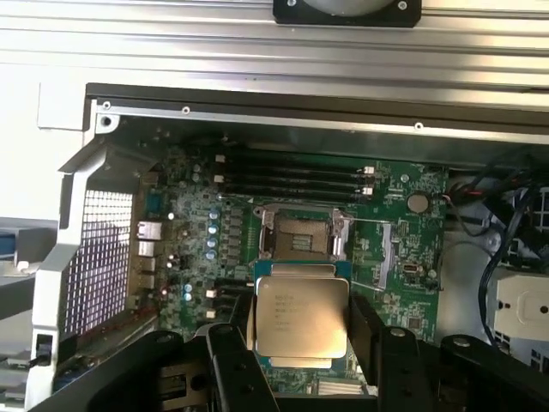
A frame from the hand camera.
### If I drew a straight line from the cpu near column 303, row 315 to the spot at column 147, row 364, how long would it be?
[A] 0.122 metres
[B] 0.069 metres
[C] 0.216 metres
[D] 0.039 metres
[B]

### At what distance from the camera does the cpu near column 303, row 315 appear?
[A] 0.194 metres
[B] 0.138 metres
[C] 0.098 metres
[B]

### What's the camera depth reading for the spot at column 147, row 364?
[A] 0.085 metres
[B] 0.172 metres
[A]

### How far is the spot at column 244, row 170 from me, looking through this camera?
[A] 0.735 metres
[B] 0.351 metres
[B]

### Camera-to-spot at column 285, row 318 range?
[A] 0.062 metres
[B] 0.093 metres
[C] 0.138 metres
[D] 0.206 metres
[C]

